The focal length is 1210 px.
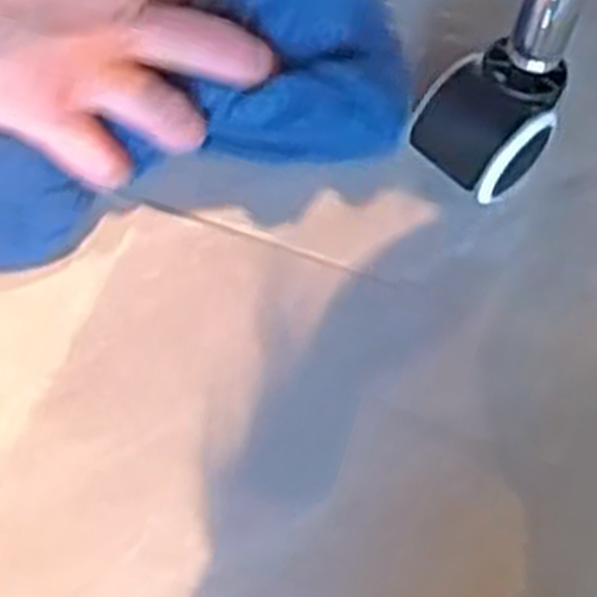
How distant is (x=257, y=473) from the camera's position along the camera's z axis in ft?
1.47

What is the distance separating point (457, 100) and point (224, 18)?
10.0cm

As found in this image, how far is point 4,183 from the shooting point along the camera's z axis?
451 millimetres

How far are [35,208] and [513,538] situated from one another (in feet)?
0.71

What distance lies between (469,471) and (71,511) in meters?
0.15

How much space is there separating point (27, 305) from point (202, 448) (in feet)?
0.29

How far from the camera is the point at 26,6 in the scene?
430mm

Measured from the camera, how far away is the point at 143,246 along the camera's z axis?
0.48 m

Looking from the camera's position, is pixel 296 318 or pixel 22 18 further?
pixel 296 318

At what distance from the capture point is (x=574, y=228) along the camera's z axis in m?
0.50

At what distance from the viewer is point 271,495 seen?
44.4cm

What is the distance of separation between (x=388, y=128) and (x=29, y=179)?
0.14 m

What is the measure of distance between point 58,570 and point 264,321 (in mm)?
121

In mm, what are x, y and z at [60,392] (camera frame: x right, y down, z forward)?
(-90, 35, 458)

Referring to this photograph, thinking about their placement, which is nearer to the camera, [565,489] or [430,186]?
[565,489]

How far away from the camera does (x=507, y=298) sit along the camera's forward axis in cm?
48.9

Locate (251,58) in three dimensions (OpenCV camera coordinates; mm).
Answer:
(-19, -98, 488)

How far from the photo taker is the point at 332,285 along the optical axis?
483 mm

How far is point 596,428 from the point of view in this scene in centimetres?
46.2

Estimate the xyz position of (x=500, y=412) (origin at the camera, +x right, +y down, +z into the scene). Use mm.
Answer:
(77, 43, 466)
